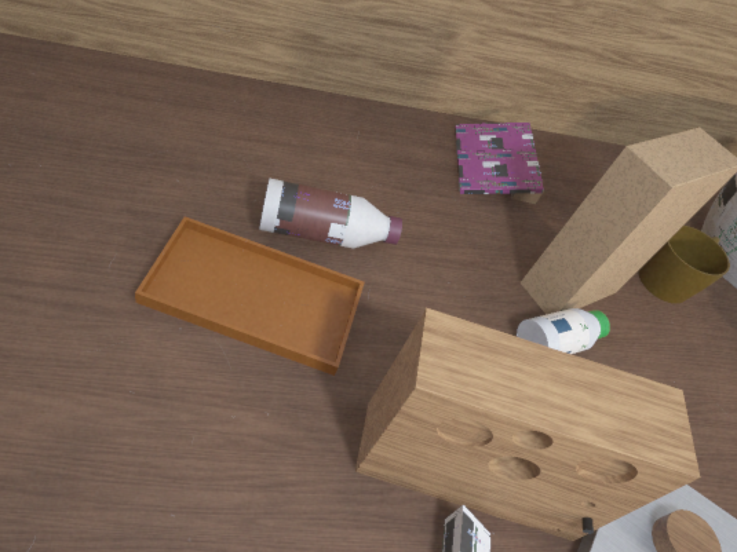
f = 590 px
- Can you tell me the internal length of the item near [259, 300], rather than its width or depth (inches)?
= 7.5
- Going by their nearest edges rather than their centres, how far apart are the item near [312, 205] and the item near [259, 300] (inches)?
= 0.7
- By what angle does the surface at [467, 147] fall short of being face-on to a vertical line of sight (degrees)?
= 19
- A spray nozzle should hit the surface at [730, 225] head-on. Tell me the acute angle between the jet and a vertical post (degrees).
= 81
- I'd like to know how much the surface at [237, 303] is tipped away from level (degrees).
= 0
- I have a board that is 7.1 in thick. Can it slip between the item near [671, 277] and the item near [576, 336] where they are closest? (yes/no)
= No
